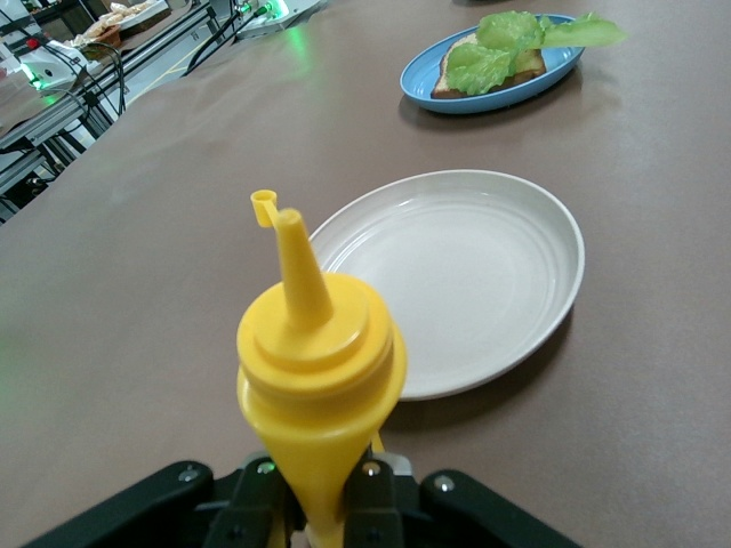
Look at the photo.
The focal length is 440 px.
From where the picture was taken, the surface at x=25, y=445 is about 331 mm away.
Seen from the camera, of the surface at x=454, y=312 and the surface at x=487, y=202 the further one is the surface at x=487, y=202.
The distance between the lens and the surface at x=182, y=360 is 341 mm.
